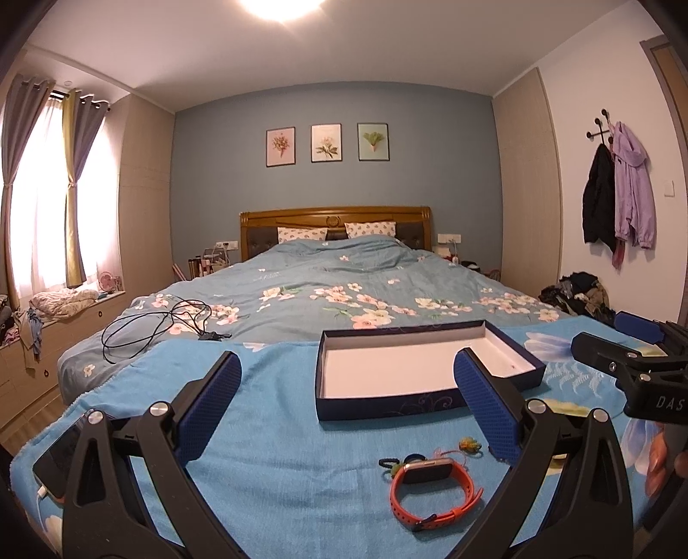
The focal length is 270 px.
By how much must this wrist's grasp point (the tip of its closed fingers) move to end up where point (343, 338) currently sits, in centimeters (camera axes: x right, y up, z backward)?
(-0.6, -6.6, -30.1)

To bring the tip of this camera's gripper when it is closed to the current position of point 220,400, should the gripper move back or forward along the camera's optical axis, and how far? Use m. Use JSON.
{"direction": "back", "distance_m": 0.046}

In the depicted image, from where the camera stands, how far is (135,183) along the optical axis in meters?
1.805

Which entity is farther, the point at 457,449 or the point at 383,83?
the point at 383,83

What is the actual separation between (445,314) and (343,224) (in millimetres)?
1684

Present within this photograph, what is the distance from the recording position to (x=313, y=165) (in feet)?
7.708

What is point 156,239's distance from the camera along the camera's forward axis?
2.222 metres

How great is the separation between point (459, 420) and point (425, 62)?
2.645 m

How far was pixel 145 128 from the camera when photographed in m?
1.753

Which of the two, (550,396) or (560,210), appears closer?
(550,396)

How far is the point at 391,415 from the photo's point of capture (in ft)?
0.848

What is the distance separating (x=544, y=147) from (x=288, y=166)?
7.706ft

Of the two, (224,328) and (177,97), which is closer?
(224,328)

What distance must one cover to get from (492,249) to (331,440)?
2.780 metres

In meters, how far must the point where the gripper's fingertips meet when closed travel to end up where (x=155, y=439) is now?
0.099

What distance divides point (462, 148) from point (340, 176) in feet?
4.220

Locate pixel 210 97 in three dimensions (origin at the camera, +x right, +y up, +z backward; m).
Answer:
(-1.474, 1.939, -2.080)

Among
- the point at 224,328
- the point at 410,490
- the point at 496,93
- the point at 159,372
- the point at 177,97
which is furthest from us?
the point at 496,93

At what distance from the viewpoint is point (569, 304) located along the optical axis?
1222 mm

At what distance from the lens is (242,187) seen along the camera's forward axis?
238.7 cm

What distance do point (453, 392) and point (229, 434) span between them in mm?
245

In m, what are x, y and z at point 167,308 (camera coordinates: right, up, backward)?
(-0.710, -0.123, -0.868)

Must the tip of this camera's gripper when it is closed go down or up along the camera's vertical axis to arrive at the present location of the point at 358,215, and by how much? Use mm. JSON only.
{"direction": "up", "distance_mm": 590}

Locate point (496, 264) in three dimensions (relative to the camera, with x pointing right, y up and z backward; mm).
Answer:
(1593, 140, -2522)

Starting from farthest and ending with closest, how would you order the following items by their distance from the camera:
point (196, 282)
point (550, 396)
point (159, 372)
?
point (196, 282) > point (159, 372) > point (550, 396)

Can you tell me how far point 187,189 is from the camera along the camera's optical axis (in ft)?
7.833

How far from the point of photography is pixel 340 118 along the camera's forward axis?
2253mm
